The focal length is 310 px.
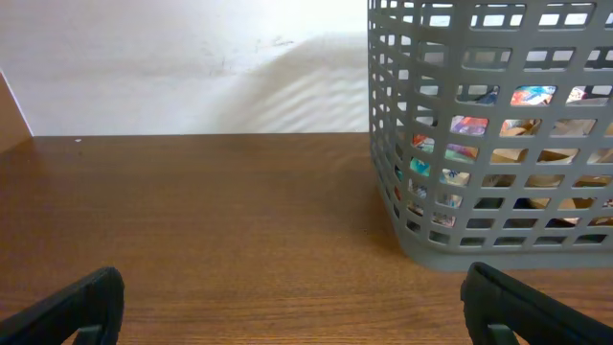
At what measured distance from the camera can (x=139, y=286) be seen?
30.2cm

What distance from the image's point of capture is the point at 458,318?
0.878ft

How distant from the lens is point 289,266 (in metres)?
0.322

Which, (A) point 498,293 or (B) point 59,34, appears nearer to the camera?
(A) point 498,293

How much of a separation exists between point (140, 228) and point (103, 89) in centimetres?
35.5

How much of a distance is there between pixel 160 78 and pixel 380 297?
1.740ft

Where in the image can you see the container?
(421, 193)

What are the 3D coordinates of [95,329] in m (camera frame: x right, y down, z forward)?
(-0.057, 0.042, 0.082)

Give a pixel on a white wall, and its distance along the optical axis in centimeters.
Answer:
(192, 67), 56.4 centimeters

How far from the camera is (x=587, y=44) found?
0.175 m

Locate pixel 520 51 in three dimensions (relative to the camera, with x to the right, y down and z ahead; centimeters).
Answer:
(12.4, -7.1, 17.9)

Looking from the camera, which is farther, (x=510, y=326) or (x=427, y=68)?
(x=427, y=68)

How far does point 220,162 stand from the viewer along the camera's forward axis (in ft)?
1.712

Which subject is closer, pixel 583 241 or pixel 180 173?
pixel 583 241

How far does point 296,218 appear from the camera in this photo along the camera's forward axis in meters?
0.389

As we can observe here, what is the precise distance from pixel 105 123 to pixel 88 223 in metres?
0.310

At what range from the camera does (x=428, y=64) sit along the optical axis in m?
0.211

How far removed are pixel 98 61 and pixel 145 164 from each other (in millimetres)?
218

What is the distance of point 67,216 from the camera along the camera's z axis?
1.312ft
